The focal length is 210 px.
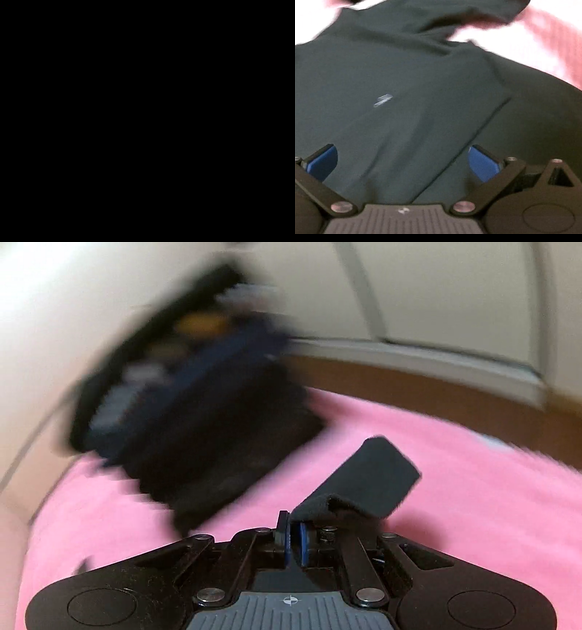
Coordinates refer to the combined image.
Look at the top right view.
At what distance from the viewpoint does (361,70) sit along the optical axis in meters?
0.27

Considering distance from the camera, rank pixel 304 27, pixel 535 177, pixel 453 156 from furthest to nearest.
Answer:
pixel 304 27, pixel 453 156, pixel 535 177

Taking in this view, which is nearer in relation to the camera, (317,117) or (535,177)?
(535,177)

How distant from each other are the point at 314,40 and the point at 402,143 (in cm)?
23.8

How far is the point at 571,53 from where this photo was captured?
0.973ft

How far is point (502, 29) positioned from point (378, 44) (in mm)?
202

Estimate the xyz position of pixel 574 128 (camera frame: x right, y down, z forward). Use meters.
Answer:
(0.187, 0.019, 0.239)

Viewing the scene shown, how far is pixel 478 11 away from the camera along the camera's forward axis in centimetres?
29.4

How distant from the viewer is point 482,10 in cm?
29.5

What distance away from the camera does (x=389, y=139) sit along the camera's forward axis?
225 millimetres

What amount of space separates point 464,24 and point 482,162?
0.856ft

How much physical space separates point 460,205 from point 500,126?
0.18 meters

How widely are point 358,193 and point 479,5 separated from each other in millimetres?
321

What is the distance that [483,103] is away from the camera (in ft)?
0.78

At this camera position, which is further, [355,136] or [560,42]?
[560,42]

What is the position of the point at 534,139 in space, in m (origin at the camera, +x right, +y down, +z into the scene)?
(0.116, 0.028, 0.231)

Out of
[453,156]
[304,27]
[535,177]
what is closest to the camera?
[535,177]

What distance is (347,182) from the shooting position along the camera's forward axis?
0.21 meters

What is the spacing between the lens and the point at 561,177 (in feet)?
0.27

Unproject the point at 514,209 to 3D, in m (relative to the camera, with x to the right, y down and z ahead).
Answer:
(0.027, 0.031, 0.062)

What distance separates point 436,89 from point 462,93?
30mm

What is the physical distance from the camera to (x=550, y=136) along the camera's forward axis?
0.23 metres

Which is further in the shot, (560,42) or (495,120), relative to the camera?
(560,42)
